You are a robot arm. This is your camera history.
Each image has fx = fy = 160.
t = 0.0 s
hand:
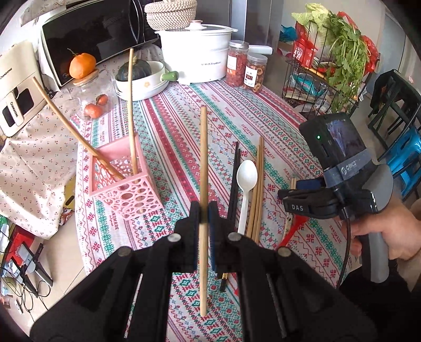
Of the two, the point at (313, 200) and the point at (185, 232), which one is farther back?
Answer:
the point at (313, 200)
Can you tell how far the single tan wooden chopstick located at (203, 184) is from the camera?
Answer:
13.7cm
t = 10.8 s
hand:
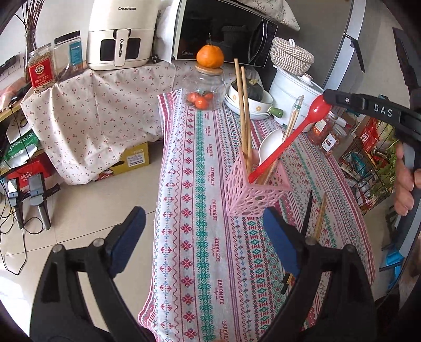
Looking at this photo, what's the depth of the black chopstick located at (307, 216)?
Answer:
29.0cm
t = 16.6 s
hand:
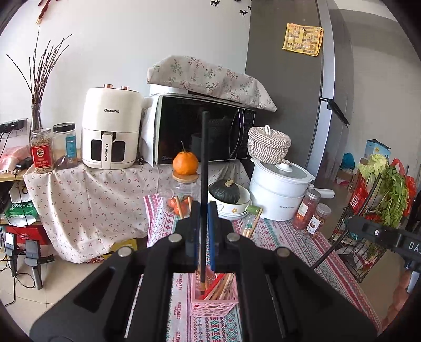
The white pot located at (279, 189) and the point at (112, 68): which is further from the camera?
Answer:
the point at (112, 68)
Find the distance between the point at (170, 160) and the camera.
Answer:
57.7cm
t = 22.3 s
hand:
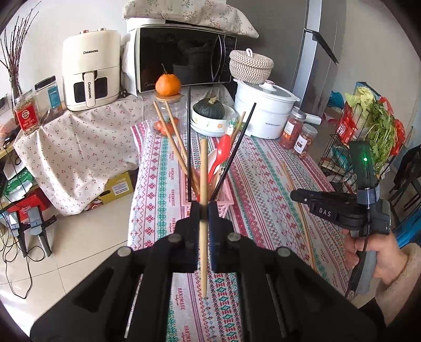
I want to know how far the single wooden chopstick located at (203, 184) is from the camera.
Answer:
13.6cm
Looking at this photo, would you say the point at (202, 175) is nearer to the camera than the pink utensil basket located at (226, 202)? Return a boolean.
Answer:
true
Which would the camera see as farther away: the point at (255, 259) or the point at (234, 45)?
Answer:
the point at (234, 45)
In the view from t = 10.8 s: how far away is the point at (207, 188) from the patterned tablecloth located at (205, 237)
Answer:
9.4cm
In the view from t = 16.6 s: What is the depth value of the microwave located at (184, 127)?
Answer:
55.7cm
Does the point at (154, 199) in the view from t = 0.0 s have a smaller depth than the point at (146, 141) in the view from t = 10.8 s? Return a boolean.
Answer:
true
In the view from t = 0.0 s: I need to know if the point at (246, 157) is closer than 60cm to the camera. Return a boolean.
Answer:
true
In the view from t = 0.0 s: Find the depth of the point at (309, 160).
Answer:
29.1cm
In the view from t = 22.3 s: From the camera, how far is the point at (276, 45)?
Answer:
57.4cm
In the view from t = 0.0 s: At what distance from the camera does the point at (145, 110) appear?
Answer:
38.6cm
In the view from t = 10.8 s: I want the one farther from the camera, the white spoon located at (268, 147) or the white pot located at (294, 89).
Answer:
the white pot
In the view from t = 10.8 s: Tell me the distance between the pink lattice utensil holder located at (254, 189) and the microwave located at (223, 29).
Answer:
54.7cm
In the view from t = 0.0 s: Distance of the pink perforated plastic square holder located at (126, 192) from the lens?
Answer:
17.5cm
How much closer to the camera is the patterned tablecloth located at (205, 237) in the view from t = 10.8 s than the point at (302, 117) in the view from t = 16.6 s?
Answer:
42.4cm
